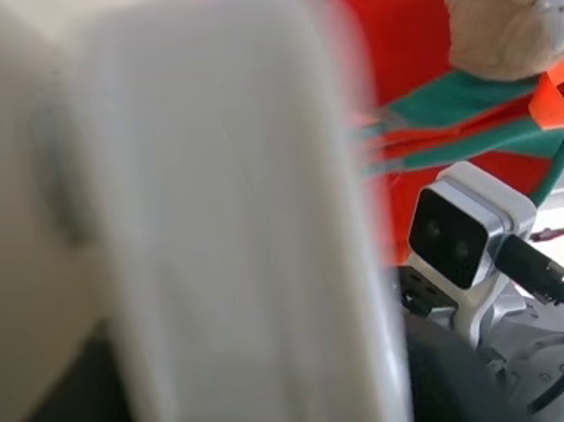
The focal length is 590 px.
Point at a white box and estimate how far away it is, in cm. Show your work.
Location: (234, 345)
Endpoints: (119, 354), (393, 300)
Apparent size = sqrt((393 - 119)^2 + (354 - 300)^2) = 279 px
Actual size ≈ 3.0 cm
Distance = focal length * actual size / apparent size = 590 * 3.0 / 279 = 6.3 cm
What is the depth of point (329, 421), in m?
0.061
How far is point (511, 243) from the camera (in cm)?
23.8
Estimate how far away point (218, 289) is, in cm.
6.2
